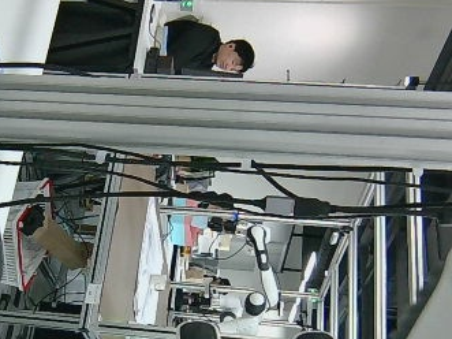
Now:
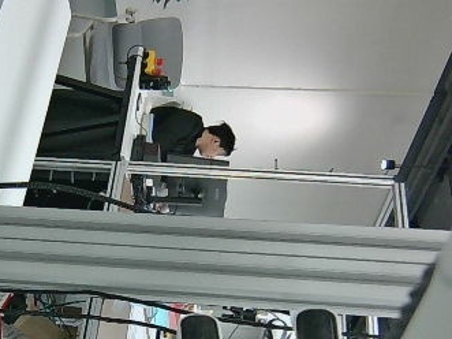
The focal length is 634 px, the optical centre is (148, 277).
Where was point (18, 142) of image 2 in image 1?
[28, 45]
